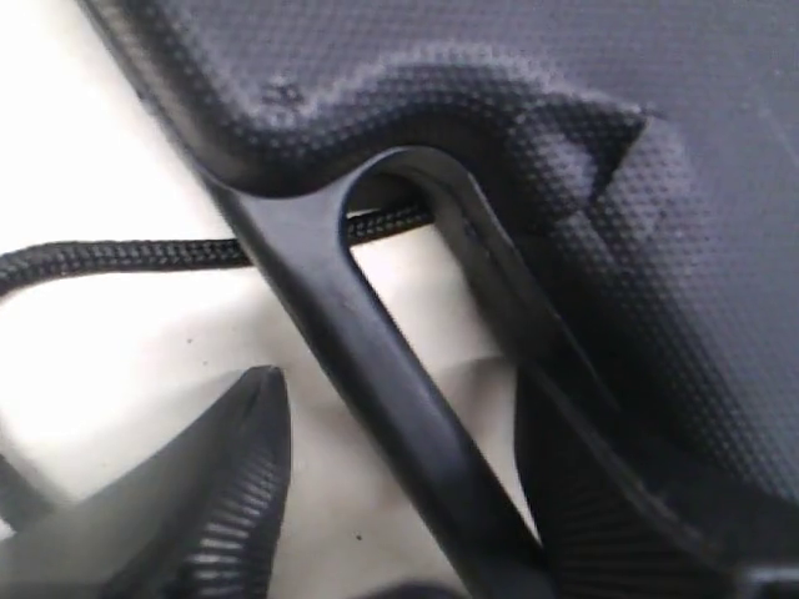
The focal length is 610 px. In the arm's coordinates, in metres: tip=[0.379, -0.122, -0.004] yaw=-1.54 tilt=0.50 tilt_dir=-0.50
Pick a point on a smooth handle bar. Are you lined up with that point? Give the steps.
Smooth handle bar: at (373, 374)
Spot straight below the gripper: (405, 435)
Offset right in the image: about -0.013 m
Offset up in the image: about 0.014 m
Image right, in the arm's axes = (cos(yaw), sin(yaw)) = (cos(-1.54), sin(-1.54)) = (0.031, -1.000)
Image up, in the arm's axes = (-sin(yaw), cos(yaw)) = (1.000, 0.031)
Move = offset right * image right + offset up * image up = -0.013 * (0.031, -1.000) + 0.014 * (1.000, 0.031) = (0.014, 0.013) m
New position = tip + move = (0.379, -0.122) + (0.014, 0.013) = (0.393, -0.109) m
Length of the move = sqrt(0.014^2 + 0.013^2) = 0.019 m
Lined up (within 0.02 m)? 0.019 < 0.02, so yes
